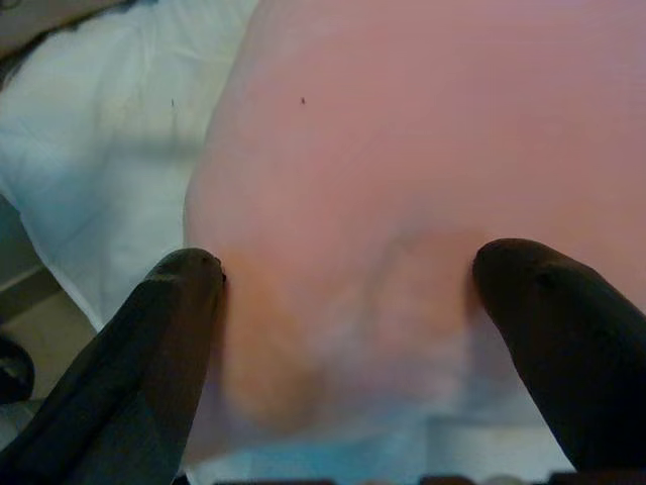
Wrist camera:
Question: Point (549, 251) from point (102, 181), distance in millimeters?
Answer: About 279 mm

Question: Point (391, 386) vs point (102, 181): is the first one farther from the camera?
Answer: Nope

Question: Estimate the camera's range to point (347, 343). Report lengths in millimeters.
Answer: About 104 mm

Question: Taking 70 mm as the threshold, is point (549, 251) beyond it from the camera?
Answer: Yep

